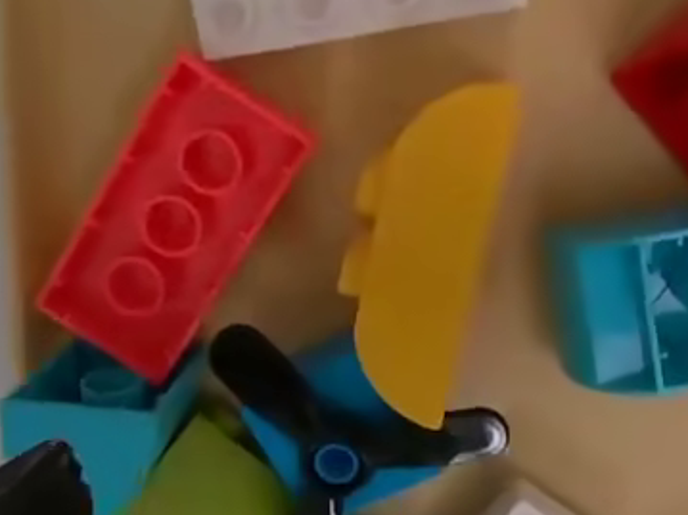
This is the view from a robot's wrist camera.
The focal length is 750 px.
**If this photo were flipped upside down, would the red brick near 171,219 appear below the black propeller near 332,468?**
Yes

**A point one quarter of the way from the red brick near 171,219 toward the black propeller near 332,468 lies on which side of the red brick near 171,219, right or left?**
Right

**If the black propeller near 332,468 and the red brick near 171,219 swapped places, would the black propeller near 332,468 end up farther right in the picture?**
No

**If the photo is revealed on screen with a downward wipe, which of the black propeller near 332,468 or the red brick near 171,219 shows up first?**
The red brick

